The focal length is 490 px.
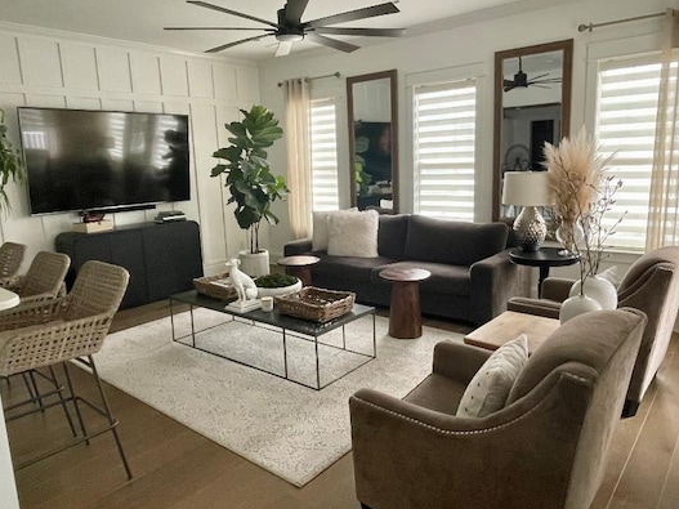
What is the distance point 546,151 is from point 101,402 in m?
3.02

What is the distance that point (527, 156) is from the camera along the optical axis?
4.50 m

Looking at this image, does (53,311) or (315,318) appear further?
(315,318)

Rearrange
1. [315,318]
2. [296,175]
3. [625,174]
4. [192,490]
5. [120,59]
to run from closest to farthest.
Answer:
[192,490] → [315,318] → [625,174] → [120,59] → [296,175]

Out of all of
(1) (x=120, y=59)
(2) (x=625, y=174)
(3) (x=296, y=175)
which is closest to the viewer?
(2) (x=625, y=174)

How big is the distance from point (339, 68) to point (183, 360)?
150 inches

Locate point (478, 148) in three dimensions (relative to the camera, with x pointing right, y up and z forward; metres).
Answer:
(1.38, 1.05, 4.79)

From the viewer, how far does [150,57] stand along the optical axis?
18.0 feet

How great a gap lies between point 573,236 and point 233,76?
209 inches

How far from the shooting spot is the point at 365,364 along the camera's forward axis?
3.48 meters

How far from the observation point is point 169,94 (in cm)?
571

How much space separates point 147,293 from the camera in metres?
5.22

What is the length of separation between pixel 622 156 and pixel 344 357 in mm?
2805

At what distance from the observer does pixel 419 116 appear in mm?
5163

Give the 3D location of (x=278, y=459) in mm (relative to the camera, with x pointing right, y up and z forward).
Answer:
(-296, -1004, 2426)

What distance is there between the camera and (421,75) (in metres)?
5.05

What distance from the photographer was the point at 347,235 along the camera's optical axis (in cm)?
511

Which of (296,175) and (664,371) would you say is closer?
(664,371)

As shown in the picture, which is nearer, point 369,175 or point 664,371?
point 664,371

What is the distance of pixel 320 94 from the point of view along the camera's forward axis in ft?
19.8

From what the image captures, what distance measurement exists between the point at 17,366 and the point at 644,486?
105 inches

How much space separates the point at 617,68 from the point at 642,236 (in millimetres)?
1391

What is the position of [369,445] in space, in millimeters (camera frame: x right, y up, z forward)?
(106, -675, 1745)
